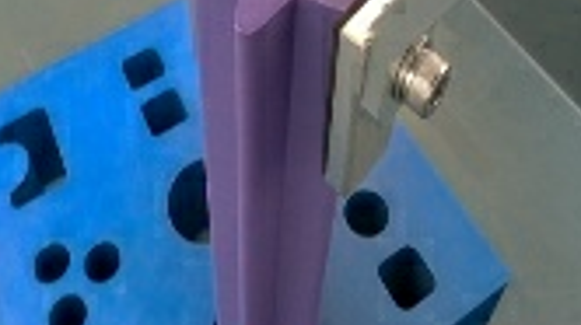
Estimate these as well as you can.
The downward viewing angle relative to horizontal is 50°.
